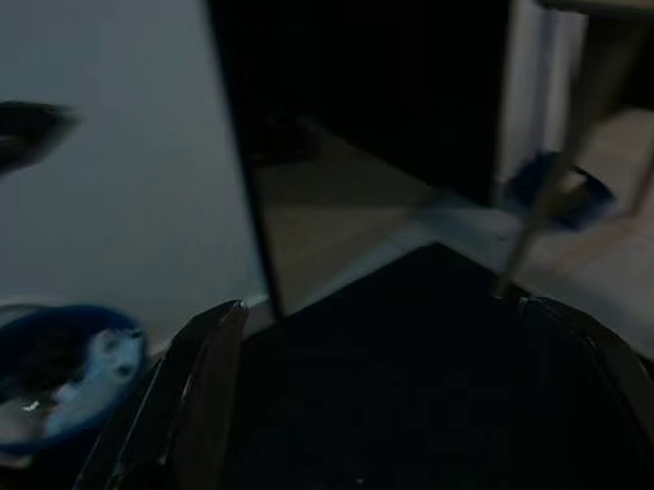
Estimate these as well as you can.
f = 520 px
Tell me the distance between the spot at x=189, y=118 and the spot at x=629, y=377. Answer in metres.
0.949 m
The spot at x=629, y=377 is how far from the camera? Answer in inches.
3.0 in
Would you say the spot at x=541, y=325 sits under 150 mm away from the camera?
yep
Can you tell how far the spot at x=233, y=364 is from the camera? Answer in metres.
0.103 m
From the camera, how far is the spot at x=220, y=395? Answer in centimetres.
9.3 cm
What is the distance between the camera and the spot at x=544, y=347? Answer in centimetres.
9.9 cm
